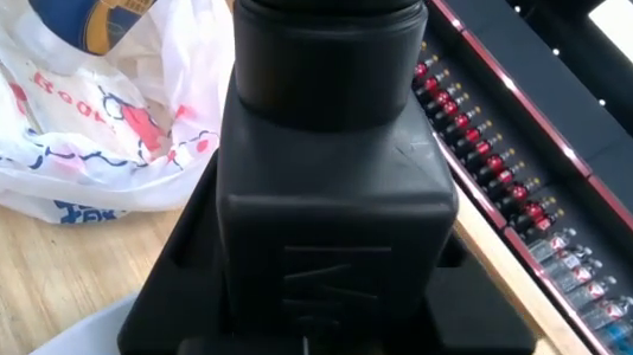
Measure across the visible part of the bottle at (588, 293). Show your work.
True size ≈ 19.5 cm
Opposite edges: (570, 303), (615, 279)
Size in the image = √((615 - 570)² + (303 - 279)²) = 51 px
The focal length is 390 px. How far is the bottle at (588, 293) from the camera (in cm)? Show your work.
Depth = focal length × true size / size in the image = 390 × 19.5 / 51 = 149.1 cm
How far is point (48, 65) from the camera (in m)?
0.247
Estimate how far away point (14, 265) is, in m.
0.152
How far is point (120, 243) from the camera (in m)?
0.205
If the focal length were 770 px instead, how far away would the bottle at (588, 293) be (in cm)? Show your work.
Depth = focal length × true size / size in the image = 770 × 19.5 / 51 = 294.4 cm
